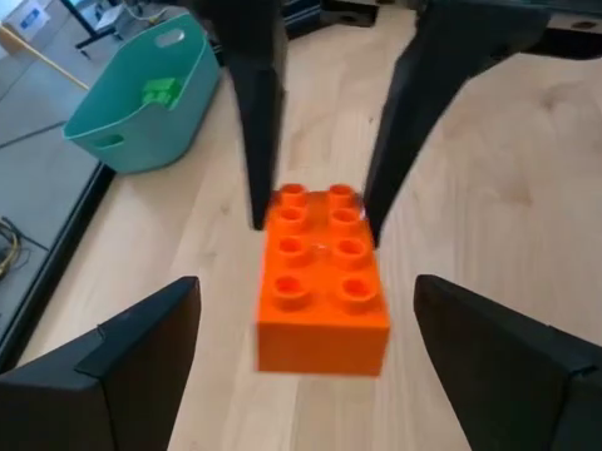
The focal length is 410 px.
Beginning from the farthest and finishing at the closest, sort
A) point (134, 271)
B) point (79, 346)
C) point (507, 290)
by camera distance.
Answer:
point (134, 271) → point (507, 290) → point (79, 346)

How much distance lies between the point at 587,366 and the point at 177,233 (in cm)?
35.6

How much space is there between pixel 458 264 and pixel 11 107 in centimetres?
533.4

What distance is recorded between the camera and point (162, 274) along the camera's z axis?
1.165 feet

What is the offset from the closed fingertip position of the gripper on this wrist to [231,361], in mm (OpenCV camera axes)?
(-50, 73, 164)

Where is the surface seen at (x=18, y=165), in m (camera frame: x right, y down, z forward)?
(-2.326, -0.491, 3.161)

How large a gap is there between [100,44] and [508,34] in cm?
477.7

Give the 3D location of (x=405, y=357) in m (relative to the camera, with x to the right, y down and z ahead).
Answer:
(0.058, 0.074, 0.229)

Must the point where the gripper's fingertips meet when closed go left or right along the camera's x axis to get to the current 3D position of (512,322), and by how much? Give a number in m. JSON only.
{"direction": "right", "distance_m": 0.037}

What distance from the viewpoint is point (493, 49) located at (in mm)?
111

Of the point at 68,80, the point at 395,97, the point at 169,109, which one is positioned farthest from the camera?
the point at 68,80

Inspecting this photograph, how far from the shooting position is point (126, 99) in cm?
52.9

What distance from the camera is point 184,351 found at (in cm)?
8.9

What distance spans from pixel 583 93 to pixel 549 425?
0.955ft

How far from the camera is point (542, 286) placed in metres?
0.223

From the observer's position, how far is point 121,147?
428mm

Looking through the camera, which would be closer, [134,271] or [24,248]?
[134,271]

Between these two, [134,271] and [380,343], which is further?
[134,271]

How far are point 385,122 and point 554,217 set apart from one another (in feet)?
0.537

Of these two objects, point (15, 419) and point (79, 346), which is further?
point (79, 346)

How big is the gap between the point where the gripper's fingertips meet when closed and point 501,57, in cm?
9.4

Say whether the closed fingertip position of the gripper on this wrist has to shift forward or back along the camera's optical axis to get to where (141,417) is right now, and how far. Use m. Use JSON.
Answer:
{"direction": "back", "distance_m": 0.041}

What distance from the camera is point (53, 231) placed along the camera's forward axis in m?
2.291

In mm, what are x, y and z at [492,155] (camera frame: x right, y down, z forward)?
(129, -47, 285)

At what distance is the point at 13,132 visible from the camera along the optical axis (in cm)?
371.0

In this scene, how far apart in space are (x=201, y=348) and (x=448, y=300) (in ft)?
0.774

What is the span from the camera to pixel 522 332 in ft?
0.244
